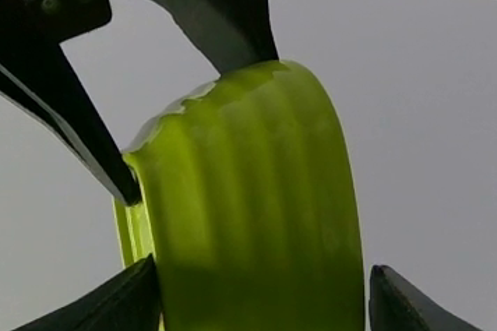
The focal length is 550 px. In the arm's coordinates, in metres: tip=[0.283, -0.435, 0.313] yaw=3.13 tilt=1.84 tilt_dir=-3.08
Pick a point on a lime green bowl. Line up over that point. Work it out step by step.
Lime green bowl: pixel (245, 219)
Where the gripper would land: (266, 275)
Error right in the picture ≈ 0.001 m
Error up in the picture ≈ -0.022 m (as if seen from straight overhead; perspective puts the point's pixel above the landing spot)
Picture right, in the arm's axes = (cos(yaw), sin(yaw)) = (cos(3.13), sin(3.13)) = (-1.000, 0.012)
Picture up, in the arm's axes = (-sin(yaw), cos(yaw)) = (-0.012, -1.000)
Move = error right · picture right + error up · picture up = 0.001 · (-1.000, 0.012) + (-0.022) · (-0.012, -1.000) = (-0.001, 0.022) m
Target = tip + move = (0.283, -0.435) + (-0.001, 0.022) = (0.282, -0.413) m
Length of the move = √((-0.001)² + 0.022²) = 0.022 m
Lined up before moving (within 0.02 m)? 0.022 ≥ 0.02, so no
